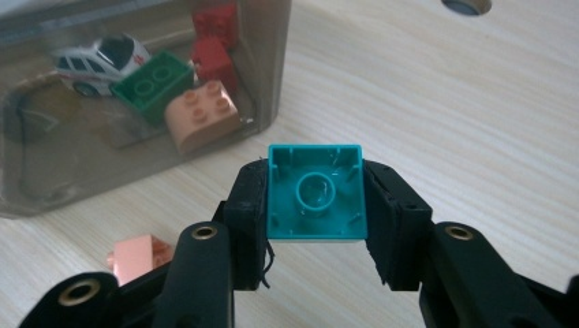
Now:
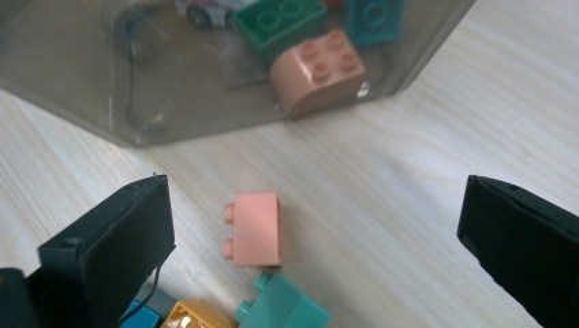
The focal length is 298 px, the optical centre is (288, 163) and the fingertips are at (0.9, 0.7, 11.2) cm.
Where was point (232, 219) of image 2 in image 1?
[112, 265]
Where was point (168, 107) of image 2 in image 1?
[62, 174]
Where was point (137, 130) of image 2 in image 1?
[33, 200]
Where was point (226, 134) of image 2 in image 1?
[119, 189]
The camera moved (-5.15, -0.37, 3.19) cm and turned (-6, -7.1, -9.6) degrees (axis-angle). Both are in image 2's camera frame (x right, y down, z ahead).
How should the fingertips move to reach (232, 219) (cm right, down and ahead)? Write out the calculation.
Match in image 1: (112, 265)
Lens distortion: small
With the camera's turn undone = (112, 265) rotated by (6, 7.1, 9.6) degrees = (151, 201)
Shift in x = 151 - 232 = -81 px
Pixels from centre = 151 - 288 = -137 px
Depth = (focal length * move right - pixels from centre * move ahead) / shift = (298 * (-5.15) - (-137) * 3.19) / (-81) = (-1534.7 - (-437.03)) / (-81) = -1097.67 / (-81) = 13.6 cm
Right of the camera = (x - centre x) * depth / focal length = (232 - 288) * 13.6 / 298 = -2.6 cm
Down from the camera = (y - centre y) * depth / focal length = (219 - 163) * 13.6 / 298 = 2.6 cm
Offset = (right, down, depth) - fingertips = (-2.6, 2.6, 13.6) - (0.9, 0.7, 11.2) = (-3.5, 1.9, 2.4) cm
Would the fingertips close on that exact spot? no
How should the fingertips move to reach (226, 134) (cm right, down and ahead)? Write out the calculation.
Match in image 1: (119, 189)
Lens distortion: small
With the camera's turn undone = (119, 189) rotated by (6, 7.1, 9.6) degrees = (165, 133)
Shift in x = 165 - 226 = -61 px
Pixels from centre = 165 - 288 = -123 px
Depth = (focal length * move right - pixels from centre * move ahead) / shift = (298 * (-5.15) - (-123) * 3.19) / (-61) = (-1534.7 - (-392.37)) / (-61) = -1142.33 / (-61) = 18.7 cm
Right of the camera = (x - centre x) * depth / focal length = (226 - 288) * 18.7 / 298 = -3.9 cm
Down from the camera = (y - centre y) * depth / focal length = (134 - 163) * 18.7 / 298 = -1.8 cm
Offset = (right, down, depth) - fingertips = (-3.9, -1.8, 18.7) - (0.9, 0.7, 11.2) = (-4.8, -2.5, 7.5) cm
Would the fingertips close on that exact spot? no
